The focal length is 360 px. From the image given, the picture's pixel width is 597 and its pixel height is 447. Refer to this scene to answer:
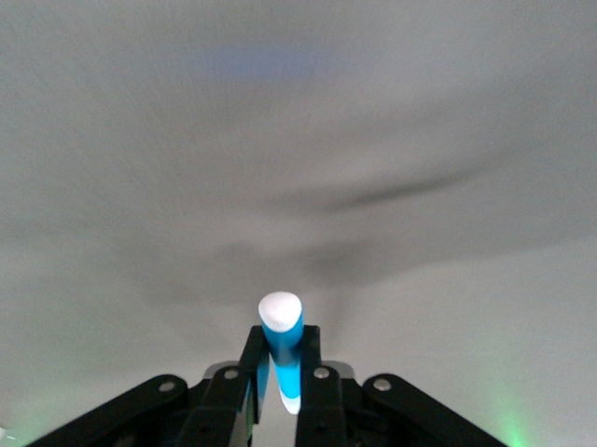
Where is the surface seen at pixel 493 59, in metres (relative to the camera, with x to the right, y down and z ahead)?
(0.063, -0.055, 0.118)

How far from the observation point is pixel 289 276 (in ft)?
0.63

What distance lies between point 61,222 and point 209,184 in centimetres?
7.4

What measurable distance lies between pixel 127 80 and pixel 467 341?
0.25 metres

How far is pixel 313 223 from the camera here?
0.545 feet

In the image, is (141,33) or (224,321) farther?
(224,321)

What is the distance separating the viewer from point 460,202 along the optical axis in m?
0.16

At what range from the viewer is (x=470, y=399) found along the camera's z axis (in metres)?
0.31

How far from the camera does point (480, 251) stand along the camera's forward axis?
0.18 meters

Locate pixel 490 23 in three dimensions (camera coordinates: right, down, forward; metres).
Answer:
(0.058, -0.062, 0.110)

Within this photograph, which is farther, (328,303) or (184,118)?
(328,303)

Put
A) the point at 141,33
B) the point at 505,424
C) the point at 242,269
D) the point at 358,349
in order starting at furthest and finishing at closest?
1. the point at 505,424
2. the point at 358,349
3. the point at 242,269
4. the point at 141,33

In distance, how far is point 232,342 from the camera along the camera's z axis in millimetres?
237

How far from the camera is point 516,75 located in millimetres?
121

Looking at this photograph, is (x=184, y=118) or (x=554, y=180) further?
(x=554, y=180)

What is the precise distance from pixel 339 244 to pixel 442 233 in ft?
0.16

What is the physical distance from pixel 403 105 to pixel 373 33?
2.7cm

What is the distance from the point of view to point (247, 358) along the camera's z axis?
131 mm

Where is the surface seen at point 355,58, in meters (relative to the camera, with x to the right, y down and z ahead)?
(0.018, -0.054, 0.117)

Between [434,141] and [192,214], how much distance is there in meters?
0.11

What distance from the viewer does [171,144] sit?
0.14 meters

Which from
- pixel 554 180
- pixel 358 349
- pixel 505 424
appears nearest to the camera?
pixel 554 180

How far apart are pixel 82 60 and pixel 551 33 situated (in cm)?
15.0
